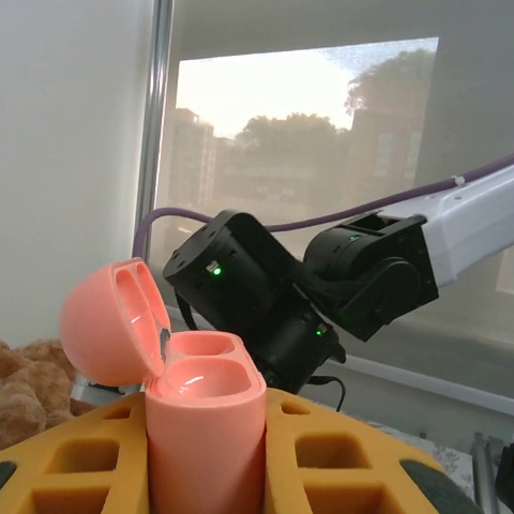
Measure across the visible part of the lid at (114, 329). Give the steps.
Actual size ≈ 2.0 cm
Edge pixels: (95, 271), (133, 384)
Size in pixels = sqrt((133 - 95)^2 + (384 - 271)^2) = 119 px
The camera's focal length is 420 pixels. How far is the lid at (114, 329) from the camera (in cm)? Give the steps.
Depth = focal length * actual size / size in pixels = 420 * 2.0 / 119 = 7.1 cm
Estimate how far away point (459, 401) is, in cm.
75.0
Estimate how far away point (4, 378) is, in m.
0.590
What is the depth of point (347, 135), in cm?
81.2
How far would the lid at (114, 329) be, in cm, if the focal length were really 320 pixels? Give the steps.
Depth = focal length * actual size / size in pixels = 320 * 2.0 / 119 = 5.4 cm
